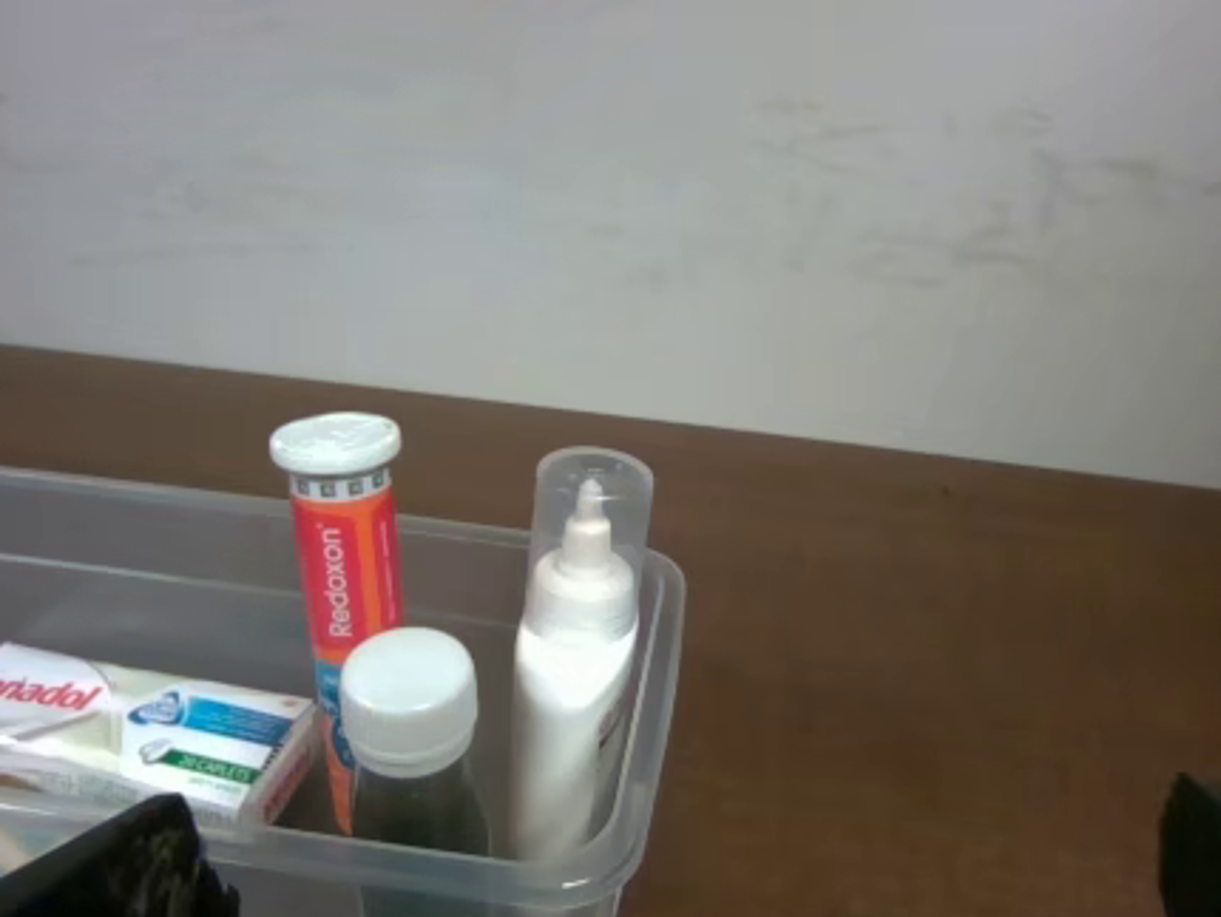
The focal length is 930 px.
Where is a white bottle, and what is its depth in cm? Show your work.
Position in the image: (575, 643)
Edges: (519, 650), (629, 662)
Span in pixels = √((629 − 519)² + (662 − 650)²) = 111 px
Actual span ≈ 2.9 cm
Depth = focal length × actual span / span in pixels = 930 × 2.9 / 111 = 24.3 cm
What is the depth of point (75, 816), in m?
0.19
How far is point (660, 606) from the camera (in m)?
0.27
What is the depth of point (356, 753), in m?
0.21
